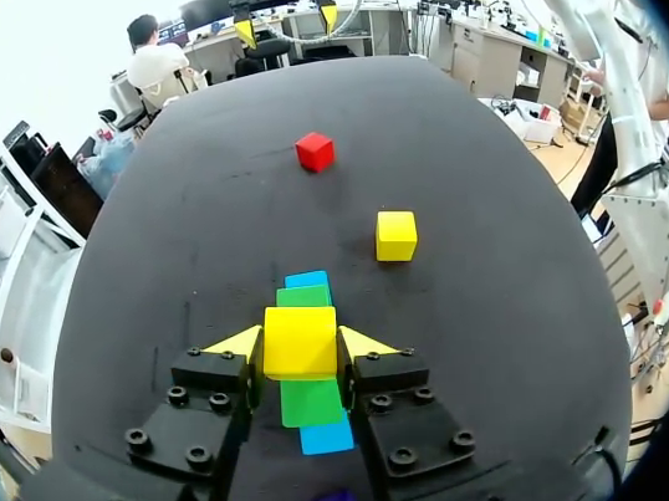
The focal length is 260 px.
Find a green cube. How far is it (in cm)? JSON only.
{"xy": [313, 296], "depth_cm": 14.5}
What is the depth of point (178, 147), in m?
0.402
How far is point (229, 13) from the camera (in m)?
1.829
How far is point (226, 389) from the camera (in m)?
0.068
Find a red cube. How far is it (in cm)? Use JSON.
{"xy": [316, 149], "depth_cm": 27.3}
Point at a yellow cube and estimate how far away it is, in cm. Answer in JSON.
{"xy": [300, 346], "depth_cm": 10.4}
